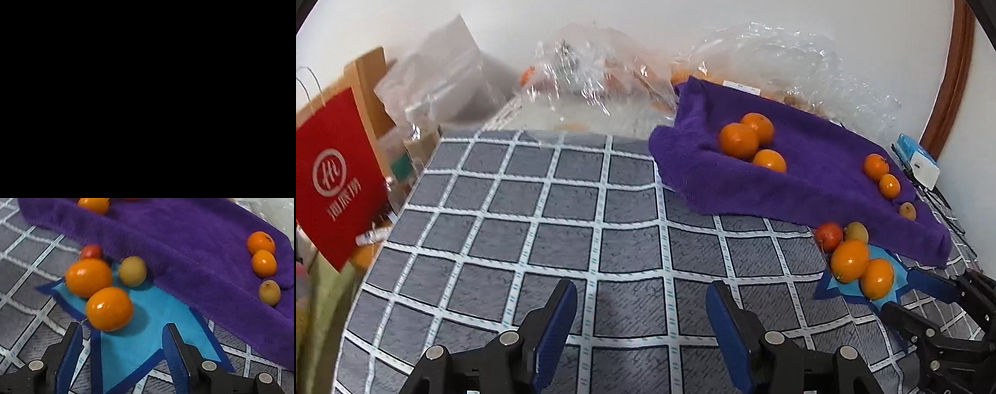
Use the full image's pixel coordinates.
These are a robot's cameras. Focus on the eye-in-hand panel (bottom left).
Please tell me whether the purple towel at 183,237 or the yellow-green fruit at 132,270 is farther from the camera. The purple towel is deeper.
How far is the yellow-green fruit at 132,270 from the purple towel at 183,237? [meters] Estimated: 0.102 m.
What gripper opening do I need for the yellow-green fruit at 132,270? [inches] Something like 1.0 in.
